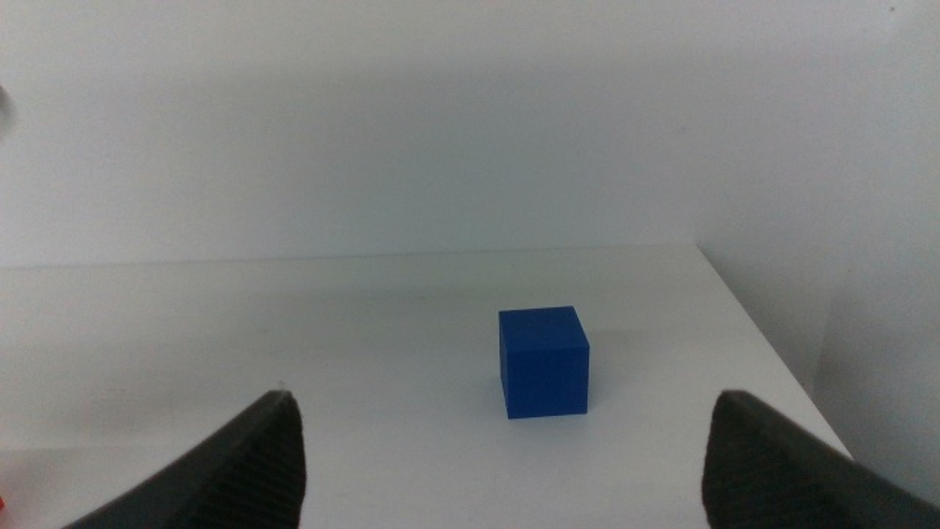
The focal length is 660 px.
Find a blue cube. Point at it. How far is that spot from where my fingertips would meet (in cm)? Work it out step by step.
Where the fingertips would meet: pixel (507, 440), depth ≈ 11.9 cm
Blue cube: pixel (544, 362), depth ≈ 39.5 cm
Ahead = object depth - fingertip depth = 39.5 - 11.9 = 27.6 cm
Right of the fingertips ≈ 3.7 cm
Down from the fingertips ≈ 2.7 cm
Total distance = √(ahead² + right² + down²) = √(27.6² + 3.7² + 2.7²) = 28.0 cm
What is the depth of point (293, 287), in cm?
60.1
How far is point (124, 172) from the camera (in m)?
0.634
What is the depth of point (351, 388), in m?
0.457
